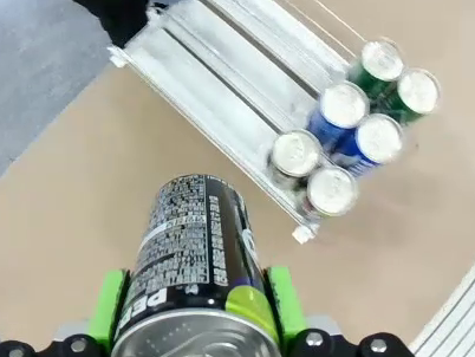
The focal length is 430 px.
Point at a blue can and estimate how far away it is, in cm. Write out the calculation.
Pixel: (340, 111)
Edge pixels: (320, 97), (351, 128)
Span in pixels = sqrt((351 - 320)^2 + (128 - 97)^2) = 44 px
Physical span: about 4.6 cm
Distance = focal length * physical span / span in pixels = 430 * 4.6 / 44 = 45.0 cm
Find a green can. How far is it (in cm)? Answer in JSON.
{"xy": [379, 65], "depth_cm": 43.2}
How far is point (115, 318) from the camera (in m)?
0.119
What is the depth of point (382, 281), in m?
0.521
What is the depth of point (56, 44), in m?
1.642
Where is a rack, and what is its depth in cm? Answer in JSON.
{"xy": [238, 56], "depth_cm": 59.4}
